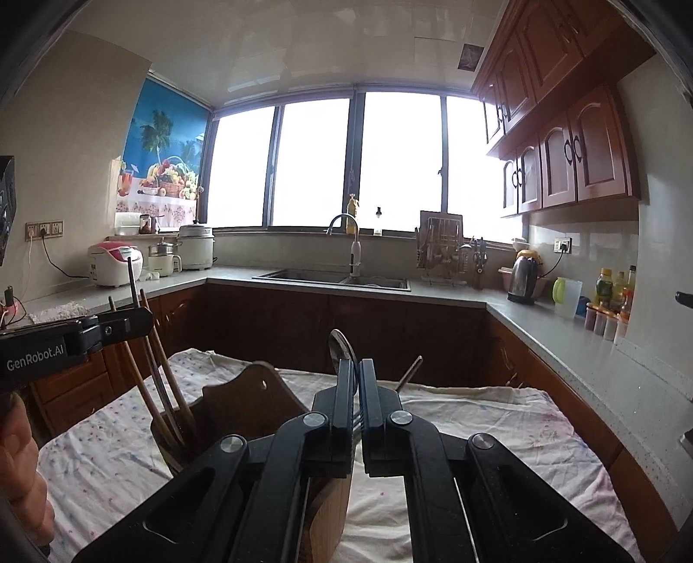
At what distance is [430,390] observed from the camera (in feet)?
1.391

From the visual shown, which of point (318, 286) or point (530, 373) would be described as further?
point (318, 286)

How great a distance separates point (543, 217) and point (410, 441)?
70.64 inches

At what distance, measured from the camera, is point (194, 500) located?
0.045 metres

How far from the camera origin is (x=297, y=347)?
1.219 meters

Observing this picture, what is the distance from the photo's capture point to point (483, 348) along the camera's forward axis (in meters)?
0.985

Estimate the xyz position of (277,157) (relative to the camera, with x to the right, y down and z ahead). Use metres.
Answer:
(-0.549, -1.030, 1.736)

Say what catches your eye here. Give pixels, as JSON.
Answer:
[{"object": "metal spoon", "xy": [340, 344]}, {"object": "fork", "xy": [357, 419]}]

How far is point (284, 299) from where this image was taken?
118.4cm

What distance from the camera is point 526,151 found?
1.011m

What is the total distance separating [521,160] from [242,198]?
1910 millimetres

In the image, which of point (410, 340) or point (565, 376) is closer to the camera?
point (565, 376)

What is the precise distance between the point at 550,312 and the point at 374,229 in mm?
1120

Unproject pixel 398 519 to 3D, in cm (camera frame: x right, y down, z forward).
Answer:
(4.7, 22.1, 19.3)

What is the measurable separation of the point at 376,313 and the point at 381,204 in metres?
0.881

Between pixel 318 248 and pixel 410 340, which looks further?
pixel 318 248

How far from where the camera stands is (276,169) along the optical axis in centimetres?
175.5

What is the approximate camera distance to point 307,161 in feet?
5.612
